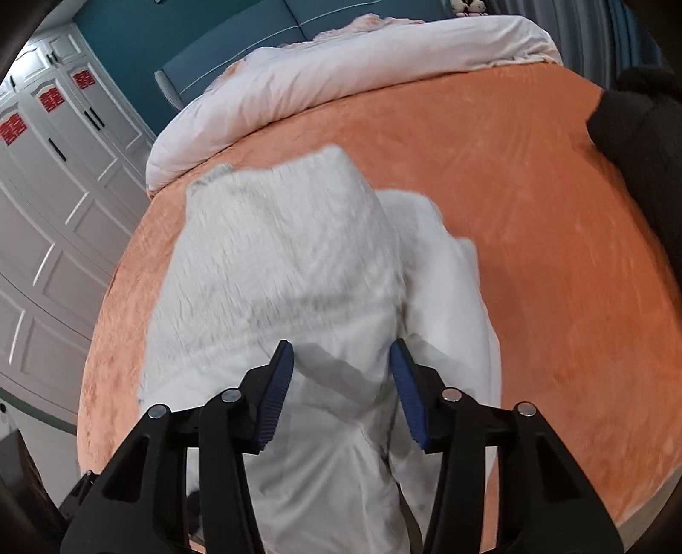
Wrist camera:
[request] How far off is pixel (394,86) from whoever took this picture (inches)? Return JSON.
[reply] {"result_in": 23.5}
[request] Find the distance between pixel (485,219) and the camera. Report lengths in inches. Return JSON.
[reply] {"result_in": 10.3}
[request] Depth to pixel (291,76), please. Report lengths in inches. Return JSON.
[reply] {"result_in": 23.8}
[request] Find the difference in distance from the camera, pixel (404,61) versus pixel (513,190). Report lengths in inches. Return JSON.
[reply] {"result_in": 10.7}
